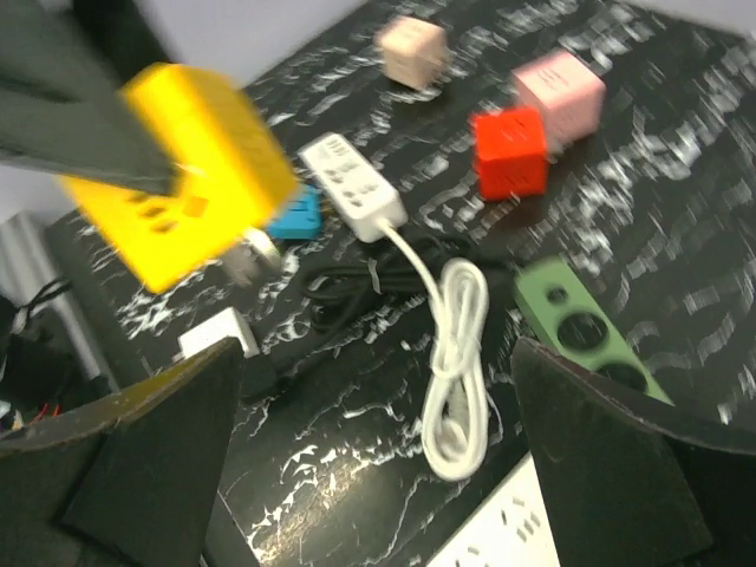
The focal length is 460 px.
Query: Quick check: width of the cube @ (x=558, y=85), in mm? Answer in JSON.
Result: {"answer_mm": 63}
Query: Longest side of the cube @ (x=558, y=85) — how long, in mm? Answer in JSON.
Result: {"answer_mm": 89}
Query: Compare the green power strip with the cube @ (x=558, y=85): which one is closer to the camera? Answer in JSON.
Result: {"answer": "green power strip"}
